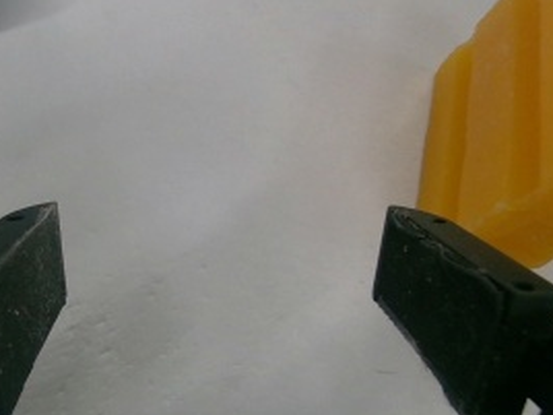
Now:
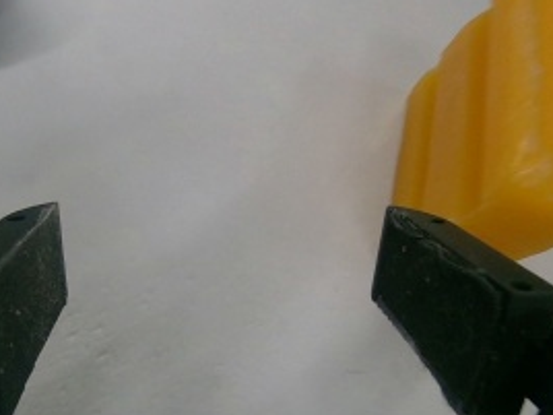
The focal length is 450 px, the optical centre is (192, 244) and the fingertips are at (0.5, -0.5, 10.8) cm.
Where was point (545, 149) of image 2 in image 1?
out of view
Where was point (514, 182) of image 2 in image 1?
out of view
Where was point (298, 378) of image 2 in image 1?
[320, 379]
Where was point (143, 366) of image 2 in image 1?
[150, 364]
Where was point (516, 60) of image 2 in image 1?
out of view
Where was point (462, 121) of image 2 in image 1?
[510, 95]
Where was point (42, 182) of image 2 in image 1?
[40, 162]
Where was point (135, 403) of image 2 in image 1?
[141, 405]
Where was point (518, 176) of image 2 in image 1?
out of view
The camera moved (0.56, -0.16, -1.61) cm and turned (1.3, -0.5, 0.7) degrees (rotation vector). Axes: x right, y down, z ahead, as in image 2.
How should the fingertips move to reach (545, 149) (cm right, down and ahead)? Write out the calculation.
Same point in image 1: out of view, so can't triangulate
Depth by eye ~ 12.2 cm
Right of the camera = (x - centre x) * depth / focal length = (545 - 192) * 12.2 / 450 = 9.6 cm
Down from the camera = (y - centre y) * depth / focal length = (149 - 244) * 12.2 / 450 = -2.6 cm
From the fingertips = (right, down, depth) - fingertips = (9.6, -2.6, 12.2) - (0.5, -0.5, 10.8) = (9.1, -2.1, 1.4) cm
Between the fingers? no
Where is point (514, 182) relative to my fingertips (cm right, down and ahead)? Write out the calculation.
Same point in image 1: out of view, so can't triangulate
Depth by eye ~ 12.0 cm
Right of the camera = (x - centre x) * depth / focal length = (514 - 192) * 12.0 / 450 = 8.6 cm
Down from the camera = (y - centre y) * depth / focal length = (182 - 244) * 12.0 / 450 = -1.7 cm
From the fingertips = (right, down, depth) - fingertips = (8.6, -1.7, 12.0) - (0.5, -0.5, 10.8) = (8.1, -1.2, 1.2) cm
Between the fingers? no
